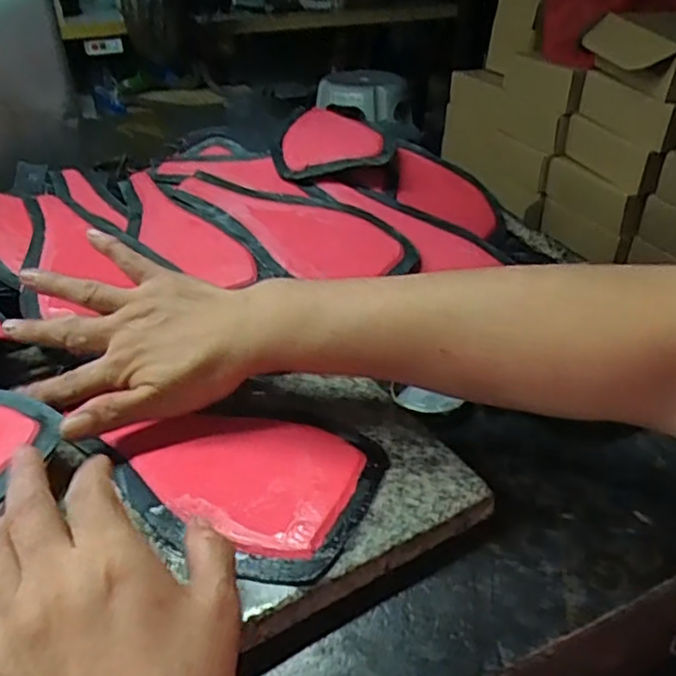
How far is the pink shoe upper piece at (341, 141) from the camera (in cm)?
61.9
